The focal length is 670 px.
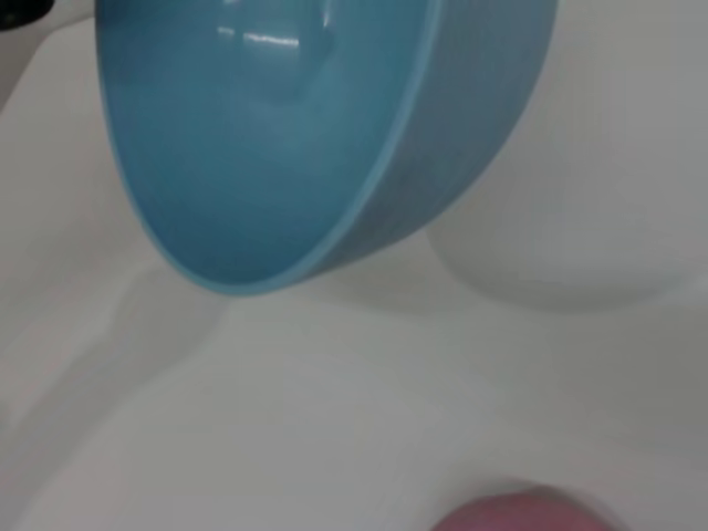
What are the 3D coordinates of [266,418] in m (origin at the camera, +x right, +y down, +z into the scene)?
(-0.044, 0.069, 0.306)

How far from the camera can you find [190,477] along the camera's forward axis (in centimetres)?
31.7

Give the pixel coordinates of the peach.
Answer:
[514,514]

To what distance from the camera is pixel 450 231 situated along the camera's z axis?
28.6cm

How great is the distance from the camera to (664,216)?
235mm

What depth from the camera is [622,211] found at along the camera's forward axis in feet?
0.80

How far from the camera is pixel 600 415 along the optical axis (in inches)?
8.82

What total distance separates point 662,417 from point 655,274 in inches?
1.88

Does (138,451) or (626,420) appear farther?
(138,451)

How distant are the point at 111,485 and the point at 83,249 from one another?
181 millimetres

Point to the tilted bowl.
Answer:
(321, 133)

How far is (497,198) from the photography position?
0.28m

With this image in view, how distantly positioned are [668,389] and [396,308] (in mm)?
113

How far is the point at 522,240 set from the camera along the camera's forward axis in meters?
0.26

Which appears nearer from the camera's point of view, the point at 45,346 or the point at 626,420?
the point at 626,420

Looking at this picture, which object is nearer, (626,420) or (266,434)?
(626,420)

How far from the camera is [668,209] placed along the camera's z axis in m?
0.23

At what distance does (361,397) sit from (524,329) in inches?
2.97

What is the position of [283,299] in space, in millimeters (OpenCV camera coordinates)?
(-39, 16, 331)
